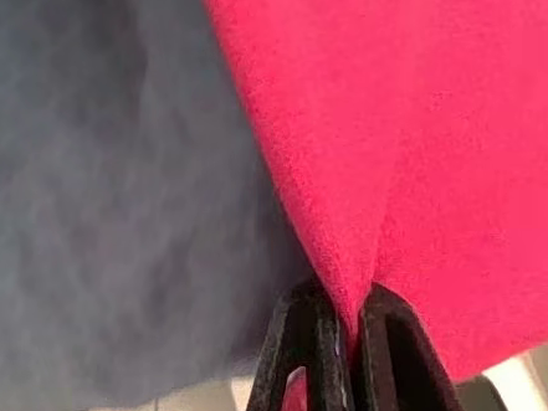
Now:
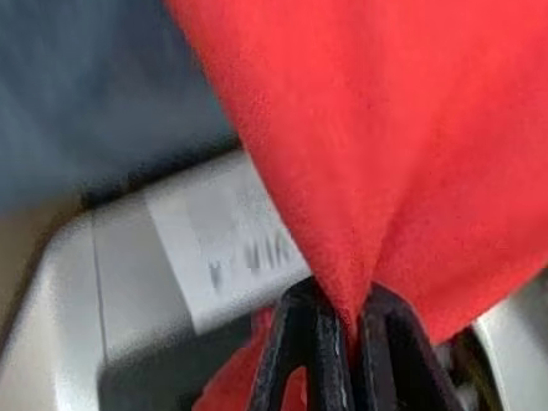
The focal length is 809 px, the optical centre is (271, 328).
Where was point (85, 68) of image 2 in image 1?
[189, 367]
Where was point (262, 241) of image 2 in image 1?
hidden
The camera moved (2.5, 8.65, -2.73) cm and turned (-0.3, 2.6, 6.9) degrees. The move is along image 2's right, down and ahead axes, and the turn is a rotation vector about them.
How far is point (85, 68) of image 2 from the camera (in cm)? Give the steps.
In image 1: (189, 367)
Lens distortion: small
Corrected for the turn = (189, 367) rotated by (0.3, -2.6, -6.9) degrees = (157, 375)
Parallax in y = 375 − 68 = 307 px
Pixels from centre = 375 − 328 = 47 px
Depth = (focal length × move down − pixels from centre × move ahead) / parallax = (809 × 8.65 − 47 × (-2.73)) / 307 = (6997.85 − (-128.31)) / 307 = 7126.16 / 307 = 23.2 cm
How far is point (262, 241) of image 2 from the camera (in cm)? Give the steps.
In image 1: hidden, so can't triangulate
Estimated depth ≈ 55.5 cm
